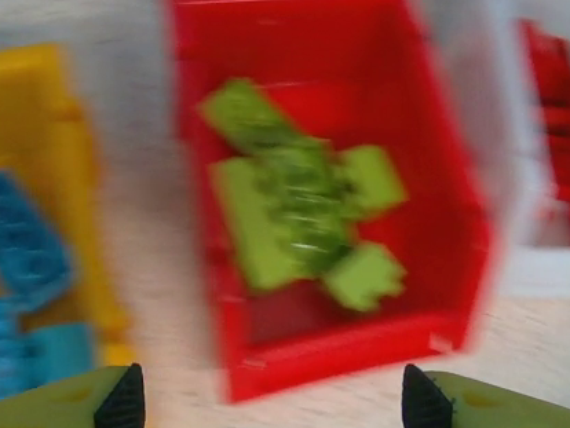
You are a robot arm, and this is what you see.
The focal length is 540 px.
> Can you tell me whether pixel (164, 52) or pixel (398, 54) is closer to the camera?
Comparing pixel (164, 52) with pixel (398, 54), the nearer to the camera is pixel (398, 54).
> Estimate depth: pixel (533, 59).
The z-distance from the camera to pixel (533, 59) is 297 mm.
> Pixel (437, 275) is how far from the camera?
Pixel (437, 275) appears at a camera distance of 262 mm.
